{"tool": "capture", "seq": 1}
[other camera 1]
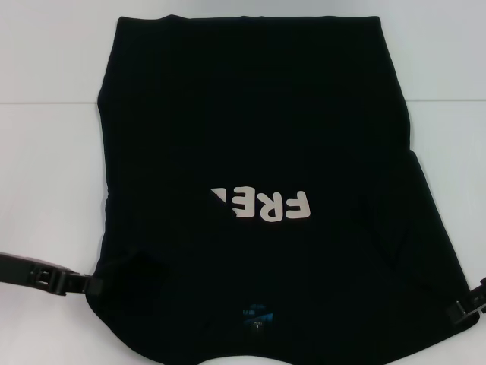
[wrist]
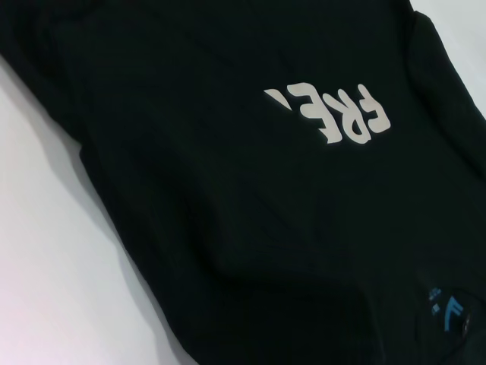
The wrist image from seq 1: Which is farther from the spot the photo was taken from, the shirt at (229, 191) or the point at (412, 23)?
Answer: I think the point at (412, 23).
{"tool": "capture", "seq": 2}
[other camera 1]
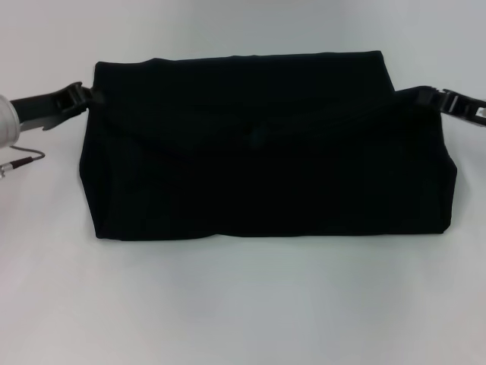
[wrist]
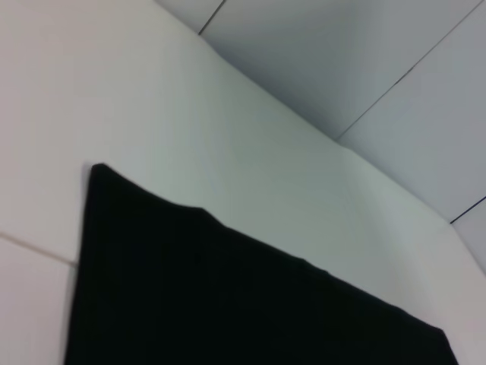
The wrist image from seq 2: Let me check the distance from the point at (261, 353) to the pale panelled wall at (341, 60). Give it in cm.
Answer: Close to 64.9 cm.
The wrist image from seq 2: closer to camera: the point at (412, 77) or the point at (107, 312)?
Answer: The point at (107, 312).
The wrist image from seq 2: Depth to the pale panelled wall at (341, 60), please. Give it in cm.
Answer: It's roughly 86.7 cm from the lens.
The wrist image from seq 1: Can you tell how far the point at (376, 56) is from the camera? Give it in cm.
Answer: 44.0 cm, roughly.
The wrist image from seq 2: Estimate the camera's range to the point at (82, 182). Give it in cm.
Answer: Roughly 35.9 cm from the viewpoint.
